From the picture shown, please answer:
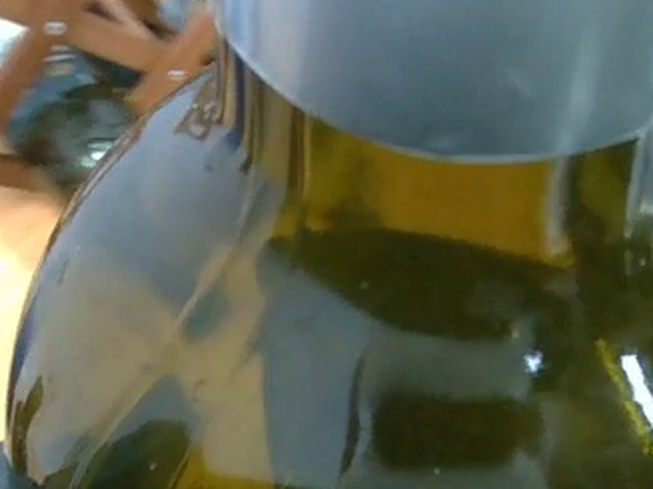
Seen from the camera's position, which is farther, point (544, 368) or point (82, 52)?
point (82, 52)

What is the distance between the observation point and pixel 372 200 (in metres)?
0.06

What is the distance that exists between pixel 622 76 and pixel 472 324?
0.78 inches

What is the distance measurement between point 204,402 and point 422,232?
2.2 centimetres

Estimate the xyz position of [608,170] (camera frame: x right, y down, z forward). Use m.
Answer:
(0.020, -0.005, 0.059)

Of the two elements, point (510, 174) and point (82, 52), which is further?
point (82, 52)

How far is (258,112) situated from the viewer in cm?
6.4

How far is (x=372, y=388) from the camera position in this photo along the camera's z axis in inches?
2.46

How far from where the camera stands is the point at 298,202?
6.4cm

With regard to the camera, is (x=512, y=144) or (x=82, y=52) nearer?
(x=512, y=144)

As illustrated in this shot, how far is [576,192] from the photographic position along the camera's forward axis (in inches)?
2.32

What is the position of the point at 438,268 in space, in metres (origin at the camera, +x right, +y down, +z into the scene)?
(0.008, 0.002, 0.061)

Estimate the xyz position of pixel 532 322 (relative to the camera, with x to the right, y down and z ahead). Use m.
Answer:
(0.015, 0.006, 0.061)

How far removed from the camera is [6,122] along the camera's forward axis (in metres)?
0.51

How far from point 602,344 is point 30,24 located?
18.56 inches

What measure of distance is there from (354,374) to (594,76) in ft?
0.09

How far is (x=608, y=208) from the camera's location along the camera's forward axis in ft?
0.20

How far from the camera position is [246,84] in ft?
0.21

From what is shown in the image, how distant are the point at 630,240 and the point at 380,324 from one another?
20mm

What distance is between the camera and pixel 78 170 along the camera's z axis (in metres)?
0.51
